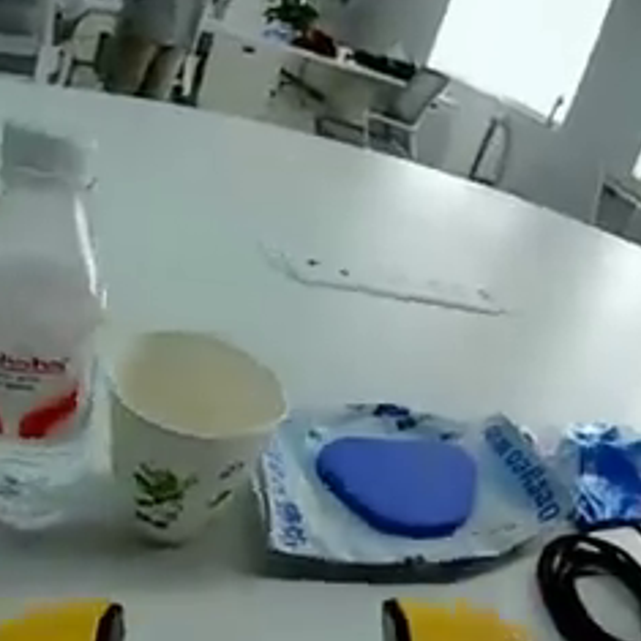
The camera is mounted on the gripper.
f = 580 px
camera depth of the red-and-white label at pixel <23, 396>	19.1 centimetres
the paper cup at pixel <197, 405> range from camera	26.4 centimetres
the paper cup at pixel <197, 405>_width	6.1 centimetres
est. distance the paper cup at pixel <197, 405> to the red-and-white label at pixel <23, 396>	9.2 centimetres
